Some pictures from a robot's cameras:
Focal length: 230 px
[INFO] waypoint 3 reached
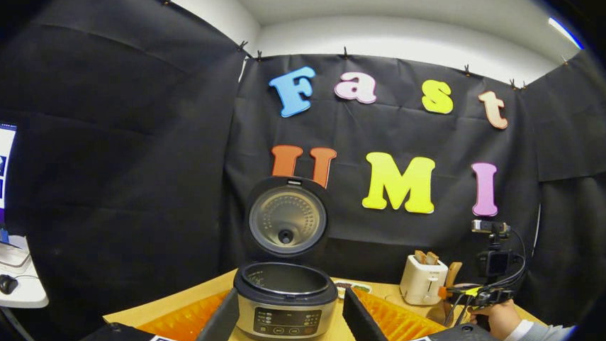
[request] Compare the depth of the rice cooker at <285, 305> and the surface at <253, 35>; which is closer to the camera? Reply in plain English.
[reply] Looking at the rice cooker at <285, 305> and the surface at <253, 35>, what sits nearer the lens is the rice cooker at <285, 305>.
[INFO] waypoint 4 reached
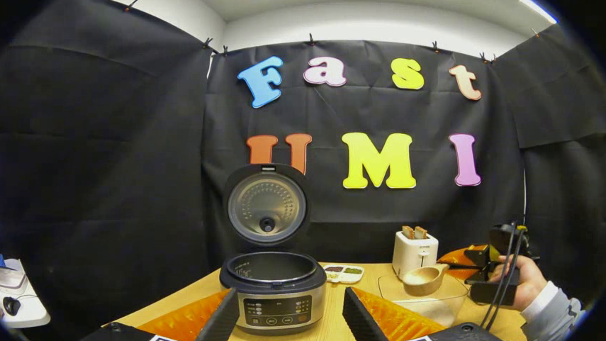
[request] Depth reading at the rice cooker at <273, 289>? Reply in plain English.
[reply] The rice cooker at <273, 289> is at a depth of 36.2 centimetres.
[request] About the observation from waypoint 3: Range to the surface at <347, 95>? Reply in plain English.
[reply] Seen from the camera, the surface at <347, 95> lies at a depth of 111.9 centimetres.
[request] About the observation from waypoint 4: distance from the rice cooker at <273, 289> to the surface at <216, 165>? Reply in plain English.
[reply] The distance from the rice cooker at <273, 289> to the surface at <216, 165> is 88.3 centimetres.
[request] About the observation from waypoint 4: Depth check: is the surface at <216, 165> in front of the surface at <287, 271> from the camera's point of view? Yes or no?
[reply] no
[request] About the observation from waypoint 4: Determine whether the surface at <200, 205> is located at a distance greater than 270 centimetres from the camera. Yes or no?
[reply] no
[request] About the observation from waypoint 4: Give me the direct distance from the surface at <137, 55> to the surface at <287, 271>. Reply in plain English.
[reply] The surface at <287, 271> lies at a distance from the surface at <137, 55> of about 119.0 centimetres.
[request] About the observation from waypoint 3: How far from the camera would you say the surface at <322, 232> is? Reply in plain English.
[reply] The surface at <322, 232> lies at roughly 64.2 centimetres from the camera.
